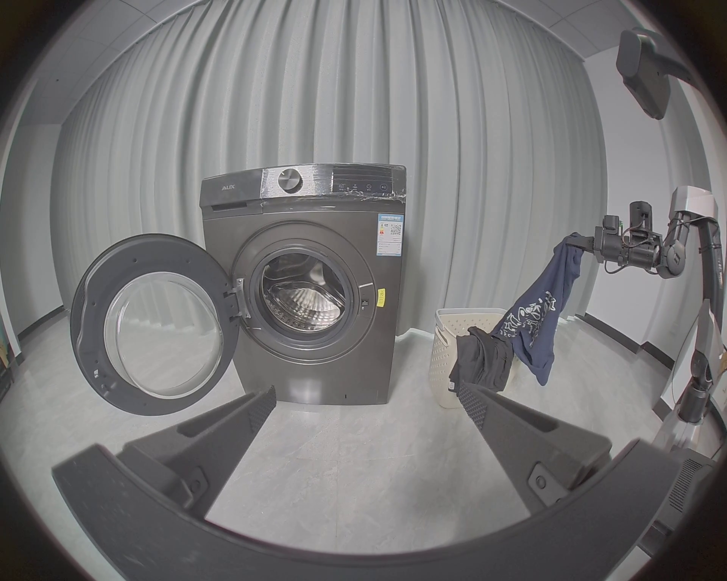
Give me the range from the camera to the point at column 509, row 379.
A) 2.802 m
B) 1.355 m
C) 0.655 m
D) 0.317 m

C) 0.655 m

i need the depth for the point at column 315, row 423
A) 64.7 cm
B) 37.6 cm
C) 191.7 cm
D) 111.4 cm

A) 64.7 cm

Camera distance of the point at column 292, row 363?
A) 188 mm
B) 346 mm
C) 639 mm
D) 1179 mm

C) 639 mm

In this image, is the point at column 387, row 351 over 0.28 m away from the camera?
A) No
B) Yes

B) Yes

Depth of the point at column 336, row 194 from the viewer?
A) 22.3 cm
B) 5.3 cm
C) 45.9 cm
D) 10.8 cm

C) 45.9 cm

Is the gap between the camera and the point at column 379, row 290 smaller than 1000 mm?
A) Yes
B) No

A) Yes

